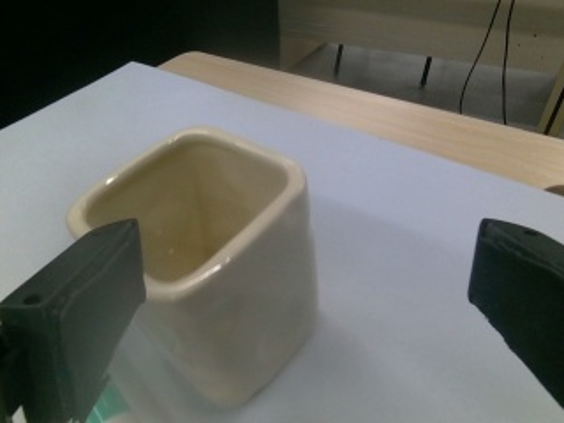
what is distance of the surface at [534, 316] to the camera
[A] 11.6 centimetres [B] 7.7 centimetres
[B]
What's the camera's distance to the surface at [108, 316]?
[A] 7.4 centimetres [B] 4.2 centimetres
[A]
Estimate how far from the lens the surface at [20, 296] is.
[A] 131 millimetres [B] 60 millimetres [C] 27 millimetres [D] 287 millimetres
[B]
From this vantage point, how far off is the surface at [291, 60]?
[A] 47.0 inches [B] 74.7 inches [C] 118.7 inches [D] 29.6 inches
[B]
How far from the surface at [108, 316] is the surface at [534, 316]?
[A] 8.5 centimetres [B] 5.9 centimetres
[A]
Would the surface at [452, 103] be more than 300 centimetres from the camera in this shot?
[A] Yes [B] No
[B]
